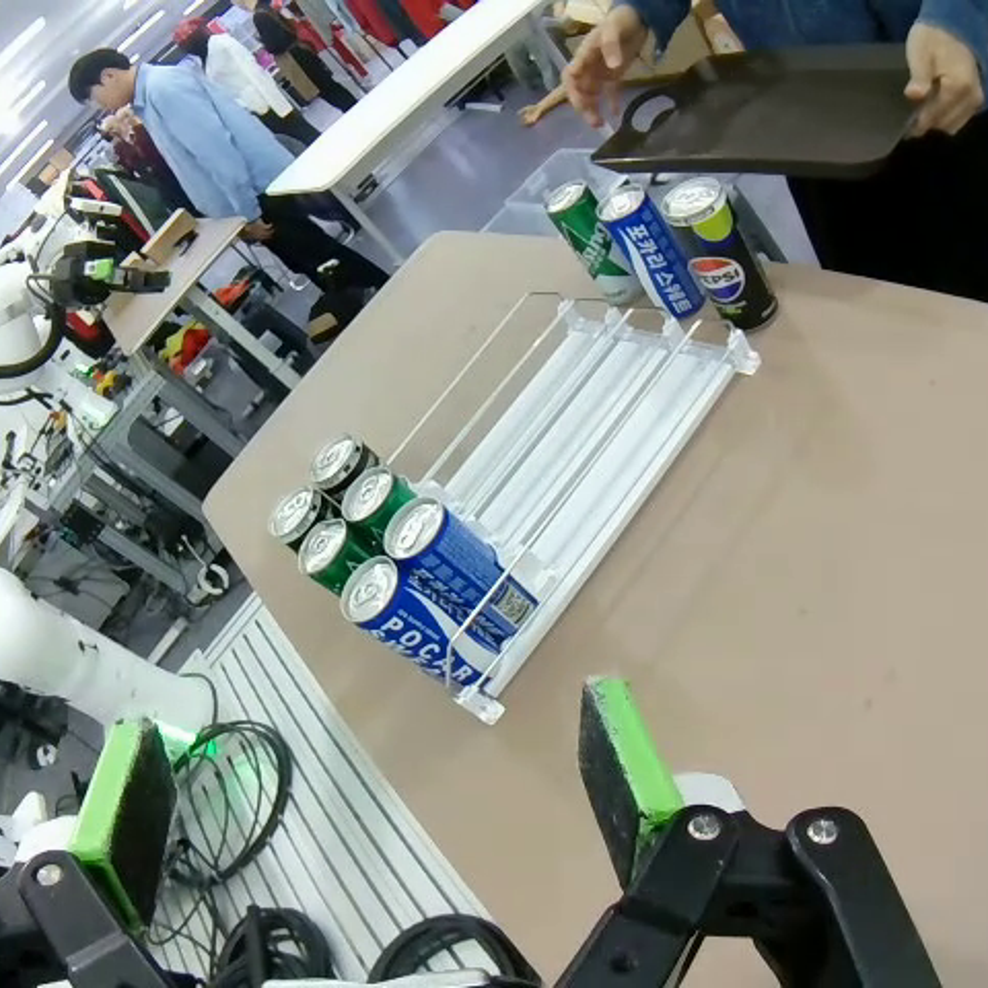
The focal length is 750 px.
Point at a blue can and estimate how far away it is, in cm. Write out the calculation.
Location: (451, 565)
Edge pixels: (432, 600), (483, 541)
Apparent size = sqrt((483 - 432)^2 + (600 - 541)^2) = 78 px
True size ≈ 5.6 cm
Depth = focal length * true size / apparent size = 750 * 5.6 / 78 = 53.8 cm
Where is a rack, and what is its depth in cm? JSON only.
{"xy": [560, 437], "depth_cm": 69.0}
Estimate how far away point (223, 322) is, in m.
2.501
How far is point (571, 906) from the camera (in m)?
0.436
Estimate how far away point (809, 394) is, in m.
0.541
